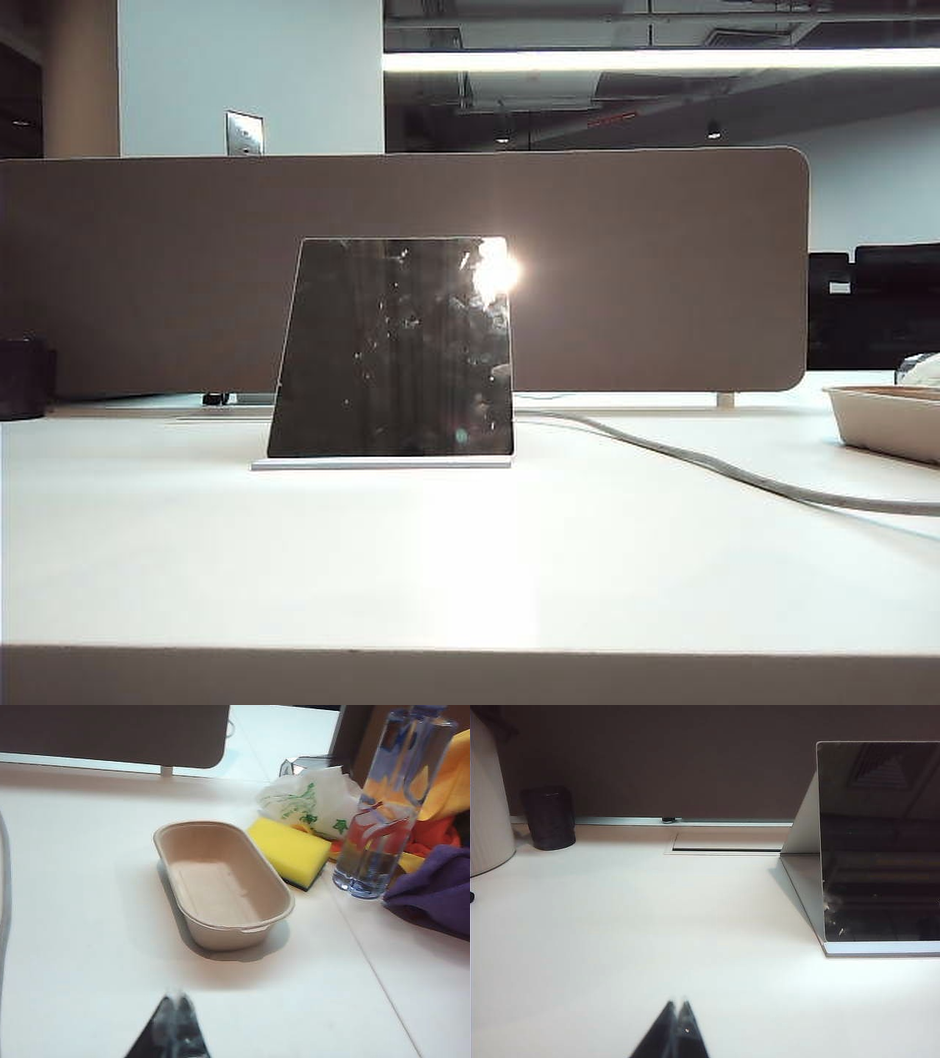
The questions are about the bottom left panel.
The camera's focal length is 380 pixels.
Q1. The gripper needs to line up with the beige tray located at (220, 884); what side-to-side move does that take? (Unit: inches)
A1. right 0.7 in

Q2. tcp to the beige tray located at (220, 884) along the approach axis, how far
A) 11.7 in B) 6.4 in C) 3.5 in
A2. A

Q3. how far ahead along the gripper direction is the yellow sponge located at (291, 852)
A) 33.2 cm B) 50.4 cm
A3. A

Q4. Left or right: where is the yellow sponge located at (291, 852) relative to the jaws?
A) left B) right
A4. B

